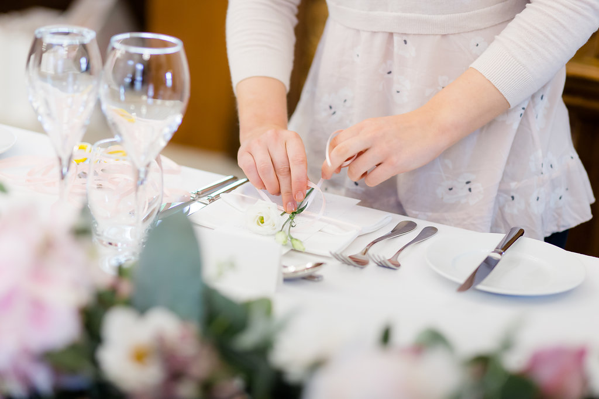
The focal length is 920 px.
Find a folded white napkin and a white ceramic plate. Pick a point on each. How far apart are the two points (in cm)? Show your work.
Folded white napkin: at (307, 222), depth ≈ 97.5 cm
White ceramic plate: at (512, 269), depth ≈ 89.9 cm
Difference in the image plane ≈ 20.3 cm
Depth difference = 97.5 - 89.9 = 7.6 cm
Distance = √(difference in the image plane² + depth difference²) = √(20.3² + 7.6²) = 21.7 cm
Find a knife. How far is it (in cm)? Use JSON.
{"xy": [205, 195], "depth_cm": 104.0}
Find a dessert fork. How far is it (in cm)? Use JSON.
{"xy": [362, 254], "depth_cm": 90.8}
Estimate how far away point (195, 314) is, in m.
0.609
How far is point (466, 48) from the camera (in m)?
1.186
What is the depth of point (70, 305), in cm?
61.2
